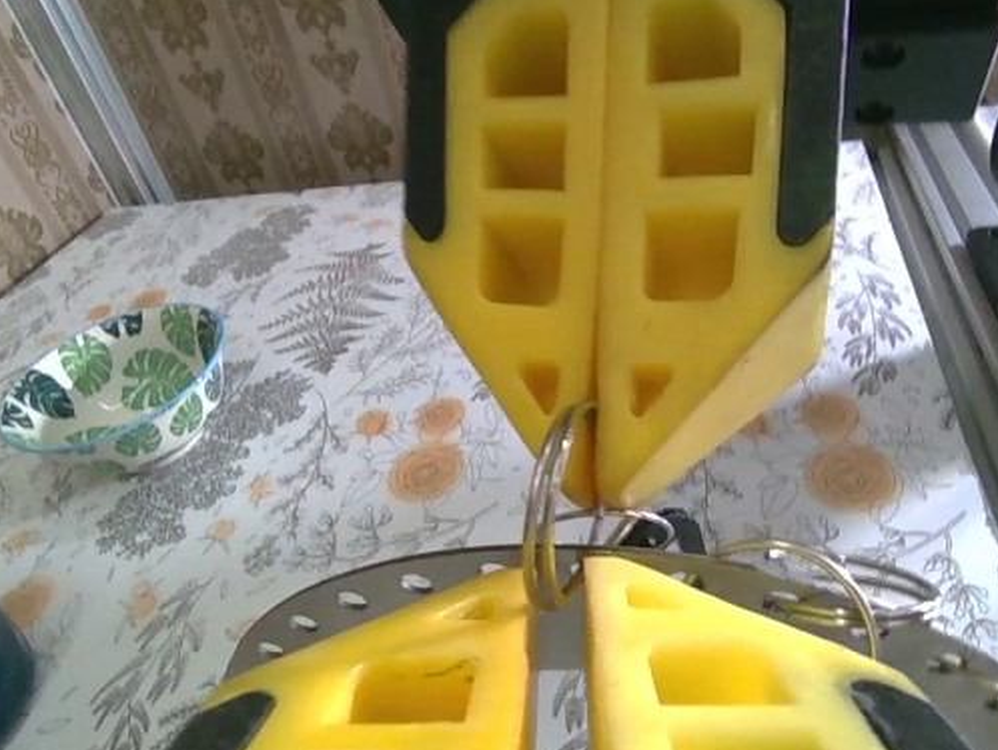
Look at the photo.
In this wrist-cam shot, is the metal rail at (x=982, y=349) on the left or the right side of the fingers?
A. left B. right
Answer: B
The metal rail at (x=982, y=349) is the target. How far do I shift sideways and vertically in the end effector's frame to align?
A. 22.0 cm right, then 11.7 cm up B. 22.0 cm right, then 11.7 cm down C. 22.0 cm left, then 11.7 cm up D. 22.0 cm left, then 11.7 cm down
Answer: B
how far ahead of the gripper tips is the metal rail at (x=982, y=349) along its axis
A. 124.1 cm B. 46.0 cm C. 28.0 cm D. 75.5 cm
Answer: C
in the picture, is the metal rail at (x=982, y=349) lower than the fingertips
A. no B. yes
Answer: A
